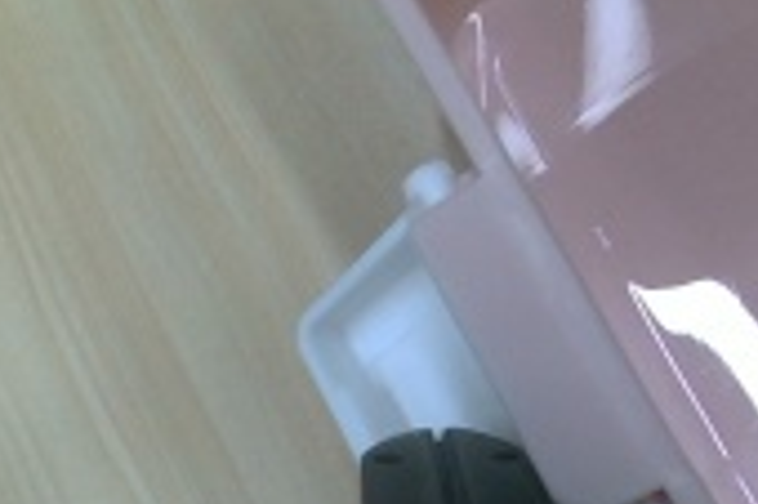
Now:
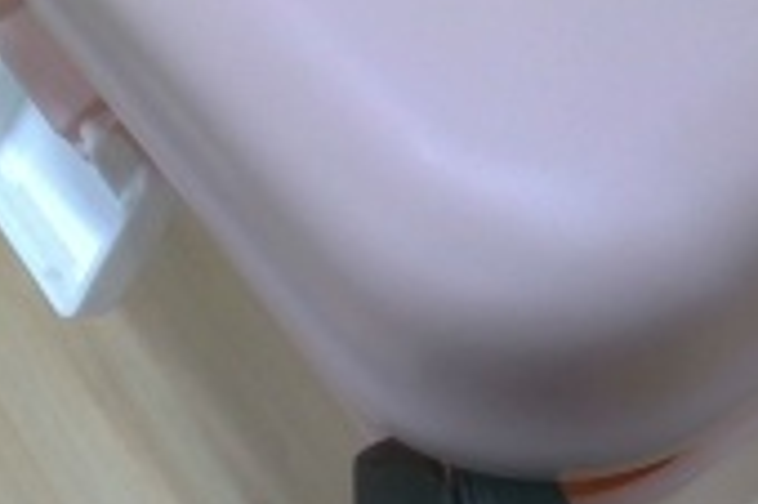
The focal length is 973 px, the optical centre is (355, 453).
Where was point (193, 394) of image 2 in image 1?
hidden
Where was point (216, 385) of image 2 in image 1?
hidden
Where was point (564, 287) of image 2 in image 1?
out of view
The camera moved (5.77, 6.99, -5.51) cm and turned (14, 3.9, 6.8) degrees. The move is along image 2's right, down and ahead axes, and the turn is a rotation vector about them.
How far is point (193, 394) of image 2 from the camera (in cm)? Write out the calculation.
Same point in image 1: hidden, so can't triangulate
Depth ≈ 26.5 cm
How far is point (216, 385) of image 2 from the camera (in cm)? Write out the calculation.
Same point in image 1: hidden, so can't triangulate
Depth ≈ 26.4 cm
